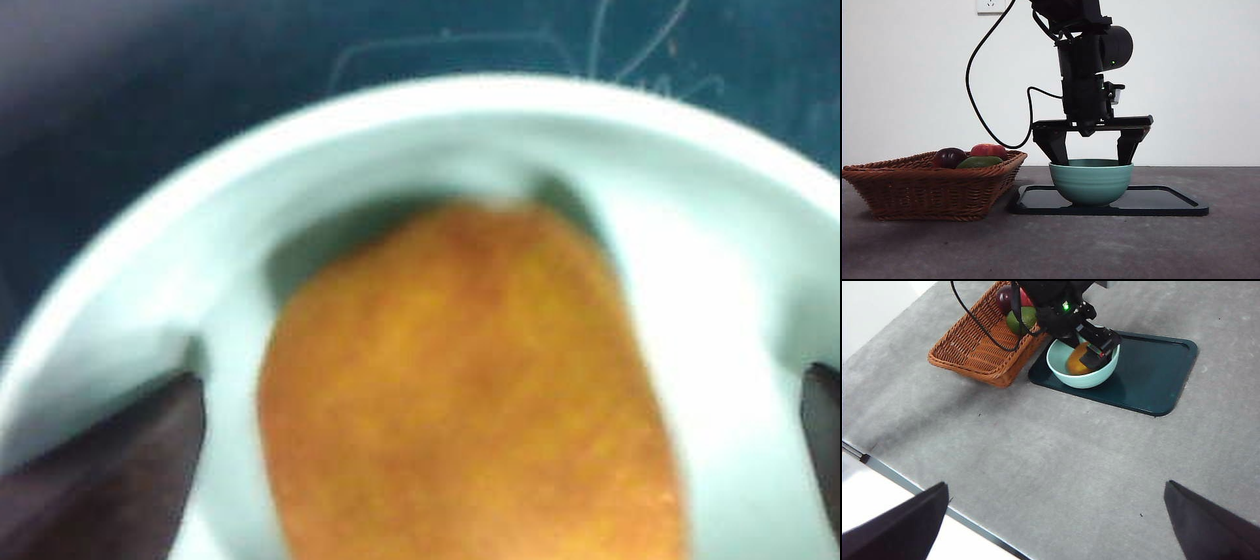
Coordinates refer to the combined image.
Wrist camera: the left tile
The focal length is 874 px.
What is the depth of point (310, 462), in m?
0.11
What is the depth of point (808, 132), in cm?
15.3
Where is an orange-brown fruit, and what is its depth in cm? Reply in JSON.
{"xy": [464, 460], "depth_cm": 10.3}
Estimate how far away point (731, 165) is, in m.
0.11
